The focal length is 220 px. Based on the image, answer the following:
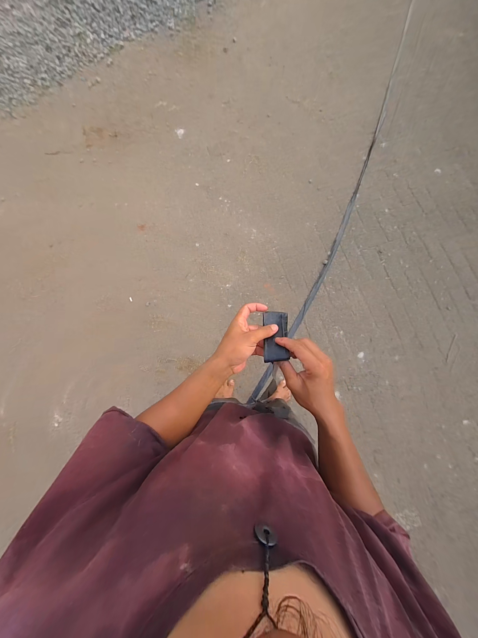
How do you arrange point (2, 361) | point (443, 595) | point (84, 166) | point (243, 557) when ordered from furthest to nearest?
point (84, 166)
point (2, 361)
point (443, 595)
point (243, 557)

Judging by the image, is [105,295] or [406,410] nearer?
[406,410]

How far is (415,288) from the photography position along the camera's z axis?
1408 millimetres

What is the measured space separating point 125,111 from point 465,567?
358.7 cm

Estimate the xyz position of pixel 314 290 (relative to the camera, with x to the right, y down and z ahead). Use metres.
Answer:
(0.469, -0.176, 1.399)

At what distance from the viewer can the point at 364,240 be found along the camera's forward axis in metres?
1.46

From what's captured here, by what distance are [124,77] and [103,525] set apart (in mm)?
2812

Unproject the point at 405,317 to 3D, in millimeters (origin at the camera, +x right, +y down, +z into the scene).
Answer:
(1013, -8, 1361)

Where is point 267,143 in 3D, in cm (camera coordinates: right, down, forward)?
(21.0, -130.4, 166.5)

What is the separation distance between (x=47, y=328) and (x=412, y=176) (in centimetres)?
271.4

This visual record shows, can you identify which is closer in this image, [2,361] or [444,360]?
[444,360]

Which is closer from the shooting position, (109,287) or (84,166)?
(109,287)

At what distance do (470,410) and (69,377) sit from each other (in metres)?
2.34

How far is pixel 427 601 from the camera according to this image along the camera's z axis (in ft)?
0.75

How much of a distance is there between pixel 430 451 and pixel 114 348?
1.92 m

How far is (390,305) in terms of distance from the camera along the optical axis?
4.513 feet

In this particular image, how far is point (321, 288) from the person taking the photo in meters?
1.40

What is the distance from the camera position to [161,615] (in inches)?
5.81

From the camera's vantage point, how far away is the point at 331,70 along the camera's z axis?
1826 millimetres

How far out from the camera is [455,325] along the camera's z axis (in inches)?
51.73

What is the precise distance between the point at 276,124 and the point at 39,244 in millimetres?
1911

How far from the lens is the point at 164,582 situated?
0.536 ft

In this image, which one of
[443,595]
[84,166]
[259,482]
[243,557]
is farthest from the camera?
[84,166]
